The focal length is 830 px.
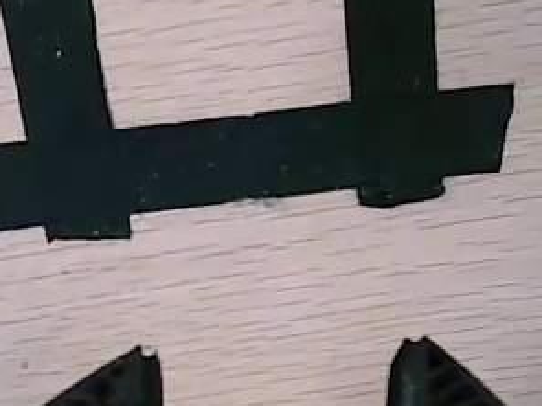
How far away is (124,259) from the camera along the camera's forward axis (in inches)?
7.05

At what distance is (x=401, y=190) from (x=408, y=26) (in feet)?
0.112

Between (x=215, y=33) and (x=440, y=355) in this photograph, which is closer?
(x=440, y=355)

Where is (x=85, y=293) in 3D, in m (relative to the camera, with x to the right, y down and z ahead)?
(-0.041, 0.020, 0.180)

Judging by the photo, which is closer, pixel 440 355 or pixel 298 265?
pixel 440 355

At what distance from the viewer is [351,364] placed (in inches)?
7.48

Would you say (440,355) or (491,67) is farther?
(491,67)

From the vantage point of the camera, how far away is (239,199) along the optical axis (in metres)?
0.180

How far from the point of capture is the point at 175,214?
0.179 meters

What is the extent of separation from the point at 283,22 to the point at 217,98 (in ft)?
0.066

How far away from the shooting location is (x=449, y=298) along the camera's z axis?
0.190 m

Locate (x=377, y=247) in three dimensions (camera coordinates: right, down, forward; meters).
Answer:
(0.023, 0.010, 0.186)

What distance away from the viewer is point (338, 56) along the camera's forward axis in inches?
6.96

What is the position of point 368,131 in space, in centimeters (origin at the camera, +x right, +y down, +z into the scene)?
(2.1, -1.5, 18.1)

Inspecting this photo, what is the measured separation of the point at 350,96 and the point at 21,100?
0.068 meters

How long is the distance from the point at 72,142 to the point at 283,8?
2.02 inches

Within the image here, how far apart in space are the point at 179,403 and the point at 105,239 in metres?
0.042

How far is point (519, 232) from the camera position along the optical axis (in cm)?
18.9

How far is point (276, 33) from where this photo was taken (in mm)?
174

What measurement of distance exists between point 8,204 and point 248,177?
2.04 inches

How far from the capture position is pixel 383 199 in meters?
0.184
